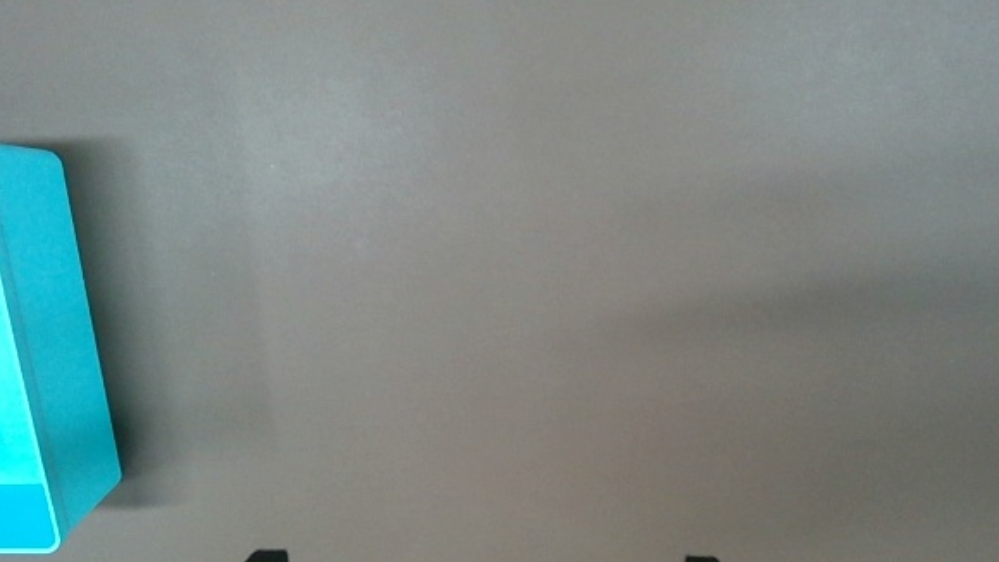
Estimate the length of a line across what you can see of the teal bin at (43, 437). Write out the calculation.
True span ≈ 32.0 cm
Edge pixels: (46, 152), (46, 552)
Apparent span = 552 - 152 = 400 px
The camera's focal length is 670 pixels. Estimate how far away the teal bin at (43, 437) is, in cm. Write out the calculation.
Depth = focal length * true span / apparent span = 670 * 32.0 / 400 = 53.6 cm
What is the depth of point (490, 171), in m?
0.544
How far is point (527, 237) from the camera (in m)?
0.557
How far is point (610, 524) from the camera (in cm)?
62.7
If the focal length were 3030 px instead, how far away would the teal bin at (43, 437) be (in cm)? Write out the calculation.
Depth = focal length * true span / apparent span = 3030 * 32.0 / 400 = 242.4 cm
